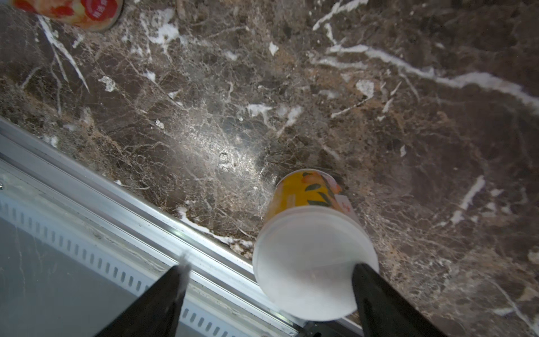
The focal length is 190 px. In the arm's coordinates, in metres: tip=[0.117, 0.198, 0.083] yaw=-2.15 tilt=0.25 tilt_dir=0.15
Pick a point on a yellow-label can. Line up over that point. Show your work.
Yellow-label can: pixel (309, 192)
Going straight down, the gripper lands at: (270, 266)
Offset right in the image: about 0.019 m
Offset up in the image: about 0.031 m
Image right, in the arm's axes = (cos(yaw), sin(yaw)) = (cos(-2.15), sin(-2.15)) = (-0.547, -0.837)
Image up, in the arm's axes = (-sin(yaw), cos(yaw)) = (0.837, -0.547)
Move = offset right * image right + offset up * image up = 0.019 * (-0.547, -0.837) + 0.031 * (0.837, -0.547) = (0.016, -0.033) m
Target = tip + move = (0.117, 0.198) + (0.016, -0.033) = (0.133, 0.165) m
Distance to move = sqrt(0.016^2 + (-0.033)^2) = 0.037 m
Lined up before the move (within 0.02 m)? 0.037 >= 0.02, so no
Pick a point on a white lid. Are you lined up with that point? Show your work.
White lid: pixel (312, 263)
Going straight down, the gripper lands at: (270, 266)
Offset right in the image: about 0.022 m
Offset up in the image: about 0.003 m
Image right, in the arm's axes = (cos(yaw), sin(yaw)) = (cos(-2.15), sin(-2.15)) = (-0.547, -0.837)
Image up, in the arm's axes = (-sin(yaw), cos(yaw)) = (0.837, -0.547)
Move = offset right * image right + offset up * image up = 0.022 * (-0.547, -0.837) + 0.003 * (0.837, -0.547) = (-0.010, -0.020) m
Target = tip + move = (0.117, 0.198) + (-0.010, -0.020) = (0.107, 0.178) m
Distance to move = sqrt((-0.010)^2 + (-0.020)^2) = 0.022 m
Lined up (within 0.02 m)? 0.022 >= 0.02, so no
